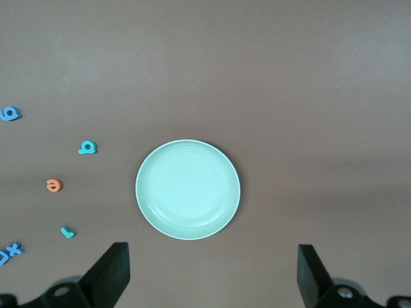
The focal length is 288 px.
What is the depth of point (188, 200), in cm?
56.8
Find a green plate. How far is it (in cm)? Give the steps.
Location: (187, 189)
Opposite edges: (151, 152), (224, 226)
Apparent size = sqrt((224 - 151)^2 + (226 - 152)^2) = 104 px
True size: about 19.9 cm
Distance = focal length * true size / apparent size = 288 * 19.9 / 104 = 55.1 cm
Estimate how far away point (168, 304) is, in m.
0.61
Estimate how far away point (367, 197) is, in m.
0.57
